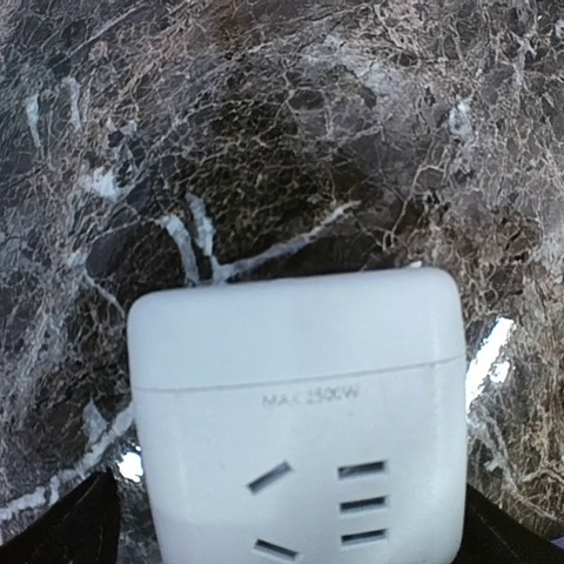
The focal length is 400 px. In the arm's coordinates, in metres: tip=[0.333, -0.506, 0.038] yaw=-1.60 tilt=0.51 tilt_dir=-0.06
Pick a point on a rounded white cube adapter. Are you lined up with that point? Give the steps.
Rounded white cube adapter: at (294, 376)
Spot straight below the gripper: (274, 470)
Error right in the picture ≈ 0.002 m
Error up in the picture ≈ 0.037 m
Picture right, in the arm's axes = (cos(yaw), sin(yaw)) = (cos(-1.60), sin(-1.60)) = (-0.029, -1.000)
Picture up, in the arm's axes = (-sin(yaw), cos(yaw)) = (1.000, -0.029)
Move = error right × picture right + error up × picture up = 0.002 × (-0.029, -1.000) + 0.037 × (1.000, -0.029) = (0.037, -0.003) m
New position = tip + move = (0.333, -0.506) + (0.037, -0.003) = (0.370, -0.509) m
Length of the move = √(0.037² + (-0.003)²) = 0.037 m
Lined up (within 0.02 m)? 0.037 ≥ 0.02, so no
